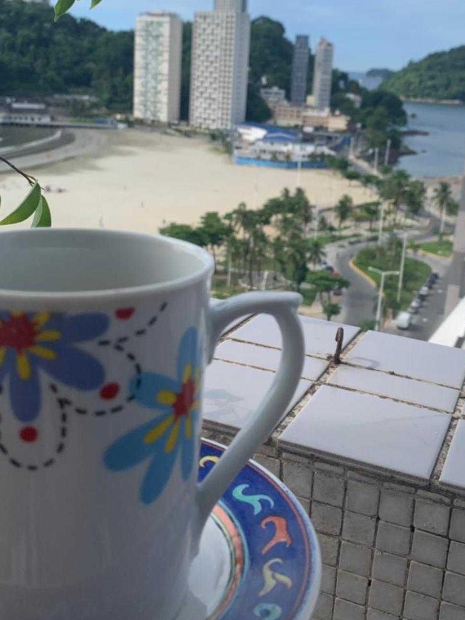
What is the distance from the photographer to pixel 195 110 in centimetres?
3487

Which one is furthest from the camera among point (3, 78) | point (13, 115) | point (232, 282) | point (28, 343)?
point (232, 282)

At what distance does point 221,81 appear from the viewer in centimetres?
3526

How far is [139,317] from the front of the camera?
300 mm

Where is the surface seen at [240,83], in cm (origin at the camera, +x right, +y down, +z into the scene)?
(40, -1189, 3590)

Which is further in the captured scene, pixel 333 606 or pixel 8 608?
pixel 333 606

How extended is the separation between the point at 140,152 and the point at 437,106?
2905 cm

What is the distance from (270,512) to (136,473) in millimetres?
163

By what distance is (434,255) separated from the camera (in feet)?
76.5

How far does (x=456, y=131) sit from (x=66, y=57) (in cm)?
4751

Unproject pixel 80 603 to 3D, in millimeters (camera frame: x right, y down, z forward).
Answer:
(-69, 133, 335)

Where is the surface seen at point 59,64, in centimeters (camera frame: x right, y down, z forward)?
(-98, -139, 391)

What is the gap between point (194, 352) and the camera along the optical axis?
337 millimetres

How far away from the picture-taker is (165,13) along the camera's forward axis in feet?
113

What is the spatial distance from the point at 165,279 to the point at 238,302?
0.15 ft

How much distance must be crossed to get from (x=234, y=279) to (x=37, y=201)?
20196 mm

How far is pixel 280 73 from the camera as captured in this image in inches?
1673

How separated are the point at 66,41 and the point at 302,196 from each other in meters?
20.4

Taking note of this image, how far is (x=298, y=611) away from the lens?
15.0 inches

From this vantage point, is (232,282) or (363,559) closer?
(363,559)

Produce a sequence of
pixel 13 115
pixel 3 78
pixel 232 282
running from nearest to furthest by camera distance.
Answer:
pixel 3 78 < pixel 13 115 < pixel 232 282

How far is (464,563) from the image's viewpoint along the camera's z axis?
632 millimetres
